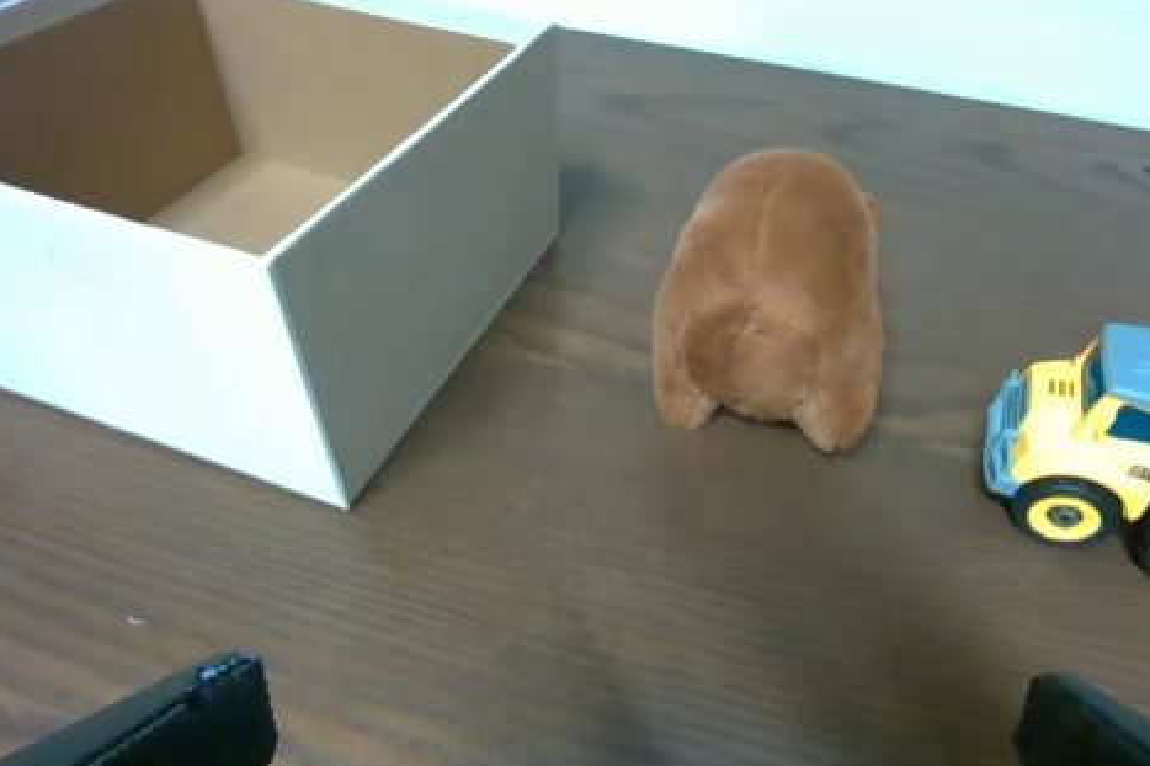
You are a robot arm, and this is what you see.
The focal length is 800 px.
Someone sees this photo reflected in a mirror. Which half, right or left, should they look at to find the brown plush seen at column 769, row 299?
Left.

If you cut the picture in two and binned the half without the part of the box seen at column 210, row 190, which half, right or left, did you bin?
Right.

Suppose a sheet of paper hides the photo's right half. Would most of the box seen at column 210, row 190 be hidden?
No.

